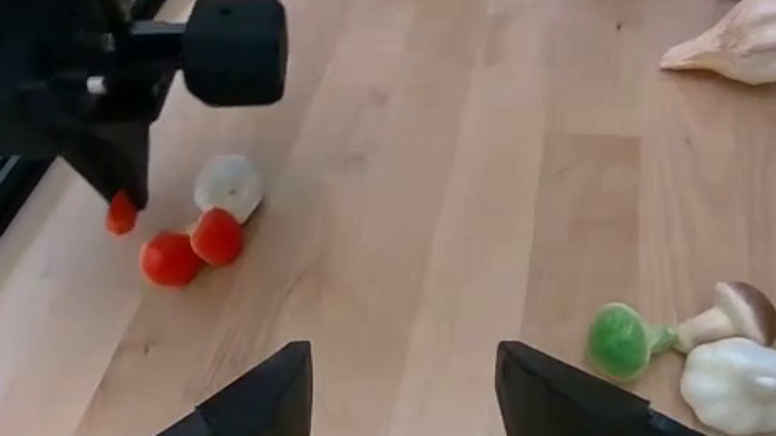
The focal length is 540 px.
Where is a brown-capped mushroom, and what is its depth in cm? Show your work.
Pixel: (741, 316)
Edge pixels: (723, 282), (727, 336)
Apparent size = sqrt((727 - 723)^2 + (336 - 282)^2) = 54 px
Physical size: about 2.1 cm
Depth = focal length * physical size / apparent size = 540 * 2.1 / 54 = 21.0 cm
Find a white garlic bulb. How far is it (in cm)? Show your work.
Pixel: (751, 49)
Edge pixels: (724, 16), (770, 82)
Apparent size = sqrt((770 - 724)^2 + (82 - 16)^2) = 80 px
Physical size: about 4.1 cm
Depth = focal length * physical size / apparent size = 540 * 4.1 / 80 = 27.7 cm
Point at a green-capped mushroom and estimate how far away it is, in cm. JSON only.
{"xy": [626, 339], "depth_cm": 20.7}
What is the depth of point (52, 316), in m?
0.286
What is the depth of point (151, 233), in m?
0.305
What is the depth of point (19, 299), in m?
0.296
